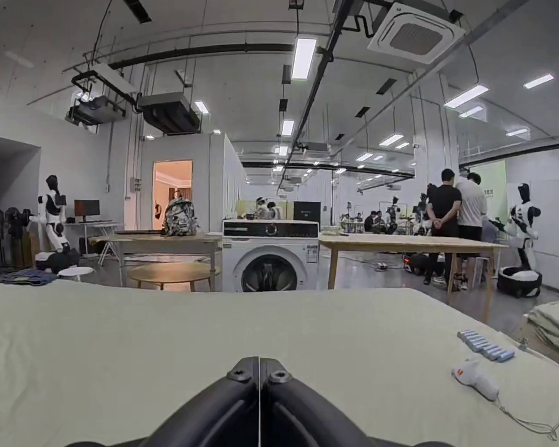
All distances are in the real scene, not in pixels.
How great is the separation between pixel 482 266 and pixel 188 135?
7.13 metres

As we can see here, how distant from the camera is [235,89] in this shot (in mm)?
7729

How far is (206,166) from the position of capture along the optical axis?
637.5 cm

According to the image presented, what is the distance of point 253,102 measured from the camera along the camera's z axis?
8.65 m

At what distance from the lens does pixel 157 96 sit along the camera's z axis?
477.8cm

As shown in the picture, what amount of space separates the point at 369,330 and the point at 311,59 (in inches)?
164.33

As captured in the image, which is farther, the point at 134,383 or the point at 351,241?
the point at 351,241

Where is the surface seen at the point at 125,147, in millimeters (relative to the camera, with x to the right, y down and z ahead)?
(-3827, -2039, 5452)

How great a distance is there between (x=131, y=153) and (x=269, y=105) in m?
5.41

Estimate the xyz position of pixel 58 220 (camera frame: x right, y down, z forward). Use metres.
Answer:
(-3.371, -0.148, 2.880)

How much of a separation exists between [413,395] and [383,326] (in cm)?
32.9

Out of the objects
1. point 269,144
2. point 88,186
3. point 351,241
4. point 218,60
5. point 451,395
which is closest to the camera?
point 451,395

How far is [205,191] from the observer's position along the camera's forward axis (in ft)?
20.91

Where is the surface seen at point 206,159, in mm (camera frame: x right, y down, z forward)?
(-1885, -1710, 6375)

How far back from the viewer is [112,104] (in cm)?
463.3

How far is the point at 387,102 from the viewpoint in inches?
325.34

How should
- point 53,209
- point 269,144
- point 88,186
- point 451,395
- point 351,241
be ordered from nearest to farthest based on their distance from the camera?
point 451,395, point 351,241, point 53,209, point 88,186, point 269,144

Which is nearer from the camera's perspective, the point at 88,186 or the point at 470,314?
the point at 470,314

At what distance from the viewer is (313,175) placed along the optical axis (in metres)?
8.63

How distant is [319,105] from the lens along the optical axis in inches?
351.71

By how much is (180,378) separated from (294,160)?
912.2cm

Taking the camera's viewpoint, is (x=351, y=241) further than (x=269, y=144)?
No

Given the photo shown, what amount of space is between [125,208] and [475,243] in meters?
6.68
